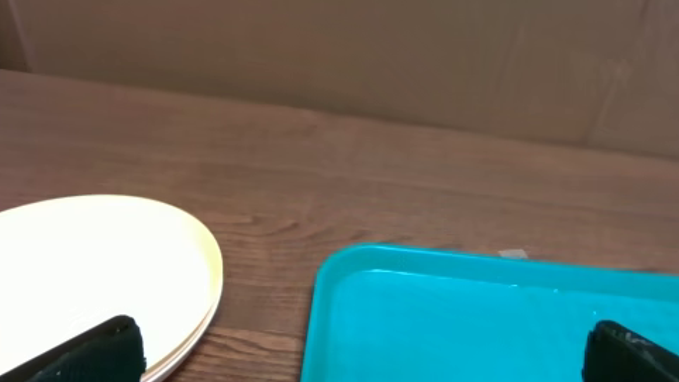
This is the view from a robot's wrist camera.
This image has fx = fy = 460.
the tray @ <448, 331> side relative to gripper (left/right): Right.
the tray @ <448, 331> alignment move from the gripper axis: Right 5.9 cm; down 16.3 cm.
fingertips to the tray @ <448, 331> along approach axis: 16.8 cm.
